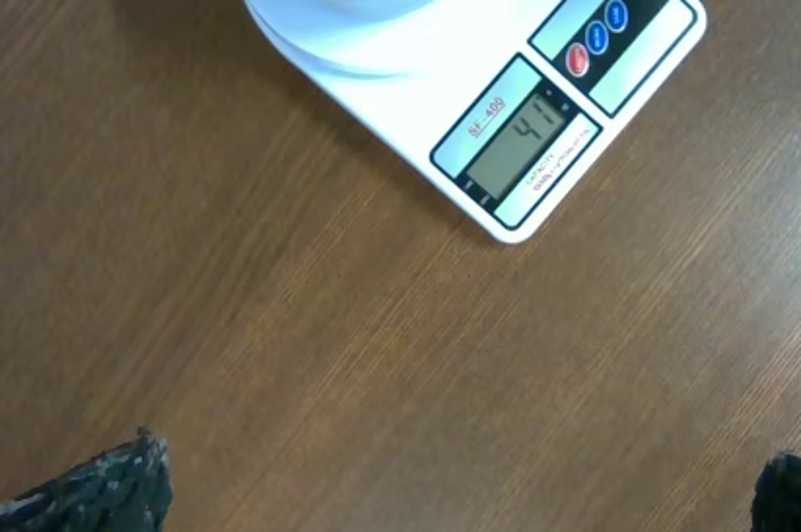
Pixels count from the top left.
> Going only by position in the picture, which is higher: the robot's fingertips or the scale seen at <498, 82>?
The scale seen at <498, 82> is higher in the picture.
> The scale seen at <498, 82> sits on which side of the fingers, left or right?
Hmm, right.
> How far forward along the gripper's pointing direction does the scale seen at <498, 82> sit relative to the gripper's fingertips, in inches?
Approx. 9.4 in.
